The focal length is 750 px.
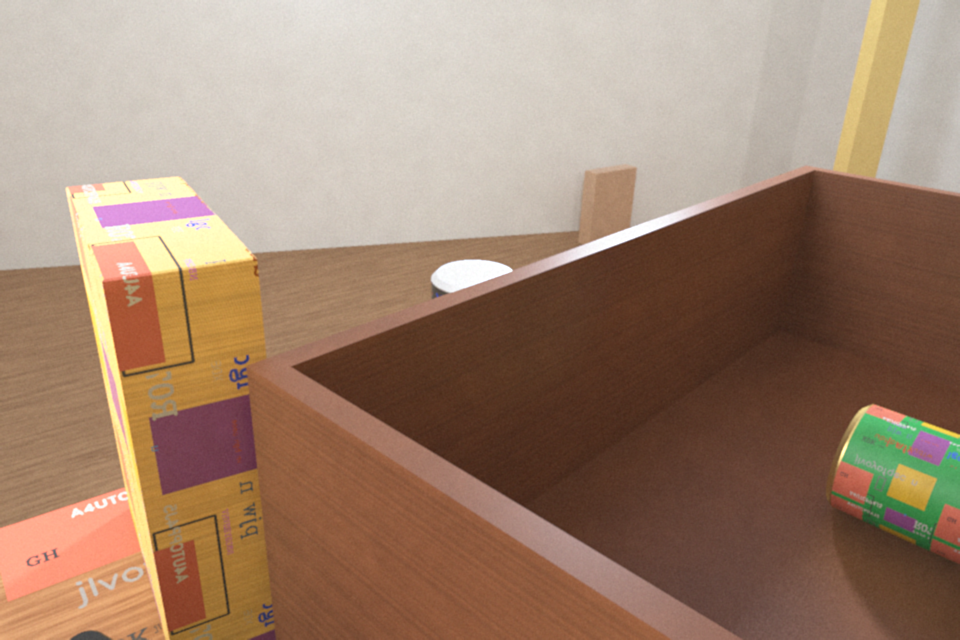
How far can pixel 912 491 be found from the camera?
0.447m

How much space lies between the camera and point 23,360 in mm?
2633

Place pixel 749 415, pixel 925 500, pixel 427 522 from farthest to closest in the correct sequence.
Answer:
pixel 749 415 > pixel 925 500 > pixel 427 522

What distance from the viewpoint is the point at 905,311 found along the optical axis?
2.241ft

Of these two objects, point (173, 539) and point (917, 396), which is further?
point (917, 396)

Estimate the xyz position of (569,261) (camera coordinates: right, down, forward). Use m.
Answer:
(0.054, -0.035, 0.450)

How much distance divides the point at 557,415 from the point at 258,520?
0.687 ft

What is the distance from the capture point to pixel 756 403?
2.084 feet

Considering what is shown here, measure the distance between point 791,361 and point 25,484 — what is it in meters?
2.032

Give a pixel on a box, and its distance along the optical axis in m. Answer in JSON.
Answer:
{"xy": [181, 397], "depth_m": 0.318}

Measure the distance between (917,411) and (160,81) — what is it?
11.102 ft

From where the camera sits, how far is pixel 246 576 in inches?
14.60

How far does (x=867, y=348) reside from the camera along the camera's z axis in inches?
28.18

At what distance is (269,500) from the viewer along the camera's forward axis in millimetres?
340

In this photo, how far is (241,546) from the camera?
36.3cm

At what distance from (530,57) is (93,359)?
7.981 ft

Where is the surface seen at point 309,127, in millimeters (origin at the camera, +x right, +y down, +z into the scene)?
(-809, -913, 3558)
